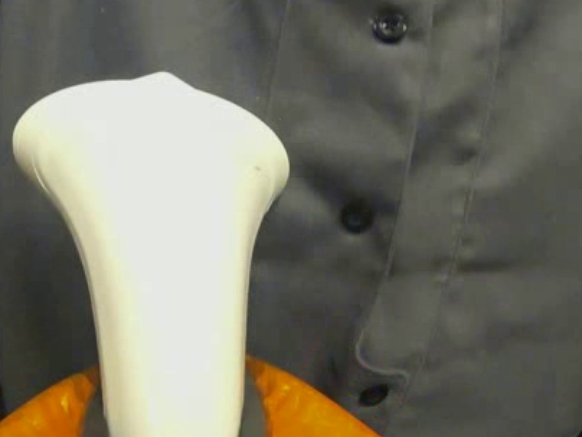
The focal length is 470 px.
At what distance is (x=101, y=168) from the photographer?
11.5 centimetres

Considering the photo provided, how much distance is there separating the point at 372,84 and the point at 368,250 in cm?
8.4

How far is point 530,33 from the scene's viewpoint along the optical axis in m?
0.192

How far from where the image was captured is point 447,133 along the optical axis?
20.3cm

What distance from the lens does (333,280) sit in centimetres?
22.2

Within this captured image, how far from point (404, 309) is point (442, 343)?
3.3 cm

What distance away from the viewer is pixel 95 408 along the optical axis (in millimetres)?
106

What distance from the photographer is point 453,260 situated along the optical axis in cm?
22.0

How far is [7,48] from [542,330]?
316 mm

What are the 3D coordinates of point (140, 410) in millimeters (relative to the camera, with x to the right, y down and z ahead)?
(-33, 55, 102)

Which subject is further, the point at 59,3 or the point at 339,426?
the point at 59,3

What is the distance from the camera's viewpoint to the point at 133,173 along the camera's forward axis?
116 millimetres

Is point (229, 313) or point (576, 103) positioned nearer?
point (229, 313)

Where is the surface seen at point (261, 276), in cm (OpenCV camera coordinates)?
(-1.3, 3.1, 22.0)

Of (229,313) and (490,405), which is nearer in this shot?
(229,313)

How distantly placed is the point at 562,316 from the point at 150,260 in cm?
22.0

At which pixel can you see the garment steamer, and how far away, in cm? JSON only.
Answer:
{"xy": [160, 270], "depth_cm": 11.4}

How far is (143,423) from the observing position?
101 mm

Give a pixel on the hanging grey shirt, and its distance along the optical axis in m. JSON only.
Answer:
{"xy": [395, 111], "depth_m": 0.198}
